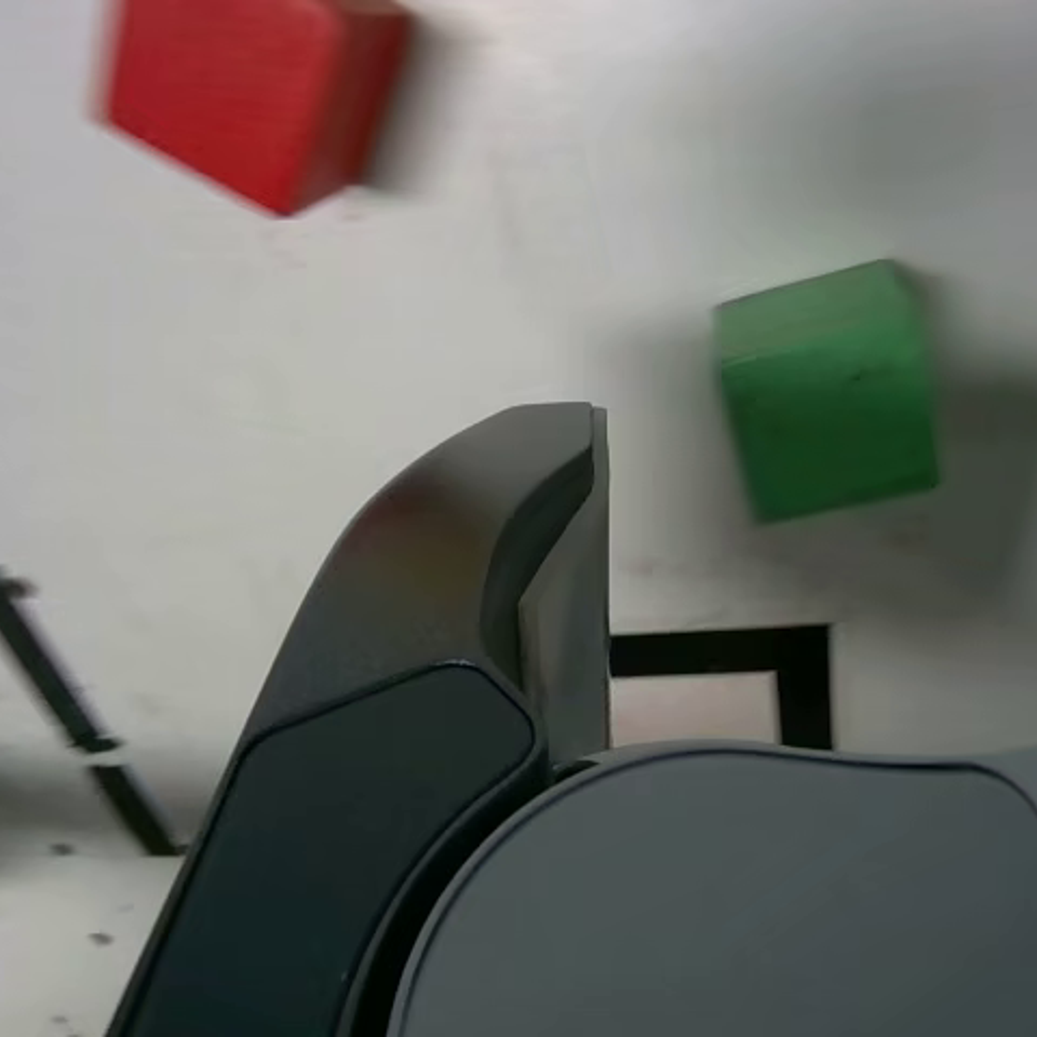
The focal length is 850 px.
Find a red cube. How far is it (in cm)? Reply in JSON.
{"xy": [253, 89], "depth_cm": 15.2}
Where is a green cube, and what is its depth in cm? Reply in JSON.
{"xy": [830, 389], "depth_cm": 15.8}
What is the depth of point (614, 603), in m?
0.249
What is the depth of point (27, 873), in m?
0.376
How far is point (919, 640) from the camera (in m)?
0.240
